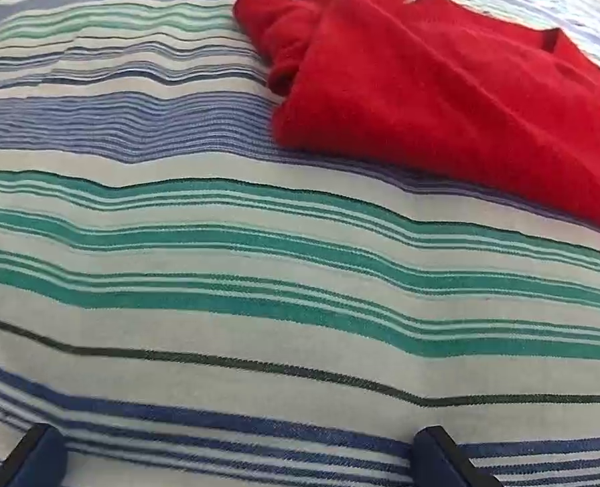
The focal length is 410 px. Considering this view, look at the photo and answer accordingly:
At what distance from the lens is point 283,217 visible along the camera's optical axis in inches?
5.94

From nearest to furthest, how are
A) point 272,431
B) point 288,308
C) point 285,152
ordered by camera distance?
1. point 272,431
2. point 288,308
3. point 285,152

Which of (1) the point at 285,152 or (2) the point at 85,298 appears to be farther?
(1) the point at 285,152

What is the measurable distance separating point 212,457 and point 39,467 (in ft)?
0.152

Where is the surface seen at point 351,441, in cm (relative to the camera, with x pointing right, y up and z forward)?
(1.5, -5.3, 10.3)

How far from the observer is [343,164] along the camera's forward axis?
0.174 metres

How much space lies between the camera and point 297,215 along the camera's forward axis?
0.152 m

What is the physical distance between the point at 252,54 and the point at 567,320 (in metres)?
0.211

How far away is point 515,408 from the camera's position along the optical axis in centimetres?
10.9

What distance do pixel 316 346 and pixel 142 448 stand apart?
5.8 centimetres

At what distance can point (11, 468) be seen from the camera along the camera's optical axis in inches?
2.64

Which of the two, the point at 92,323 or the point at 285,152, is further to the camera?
the point at 285,152

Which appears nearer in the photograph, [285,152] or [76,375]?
[76,375]

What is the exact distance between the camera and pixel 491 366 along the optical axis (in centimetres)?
11.8

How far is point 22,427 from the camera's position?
9.3 cm

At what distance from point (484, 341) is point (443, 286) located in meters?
0.024

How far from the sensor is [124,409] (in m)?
0.102

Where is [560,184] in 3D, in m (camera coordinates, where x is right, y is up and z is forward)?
(0.126, 0.034, 0.169)

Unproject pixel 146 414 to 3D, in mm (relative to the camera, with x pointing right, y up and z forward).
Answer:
(-42, -47, 102)

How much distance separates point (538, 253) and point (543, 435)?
7.6 centimetres

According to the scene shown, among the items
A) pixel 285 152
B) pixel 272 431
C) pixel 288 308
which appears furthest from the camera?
pixel 285 152

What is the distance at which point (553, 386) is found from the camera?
0.374ft

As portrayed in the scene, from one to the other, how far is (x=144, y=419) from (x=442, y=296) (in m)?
0.103
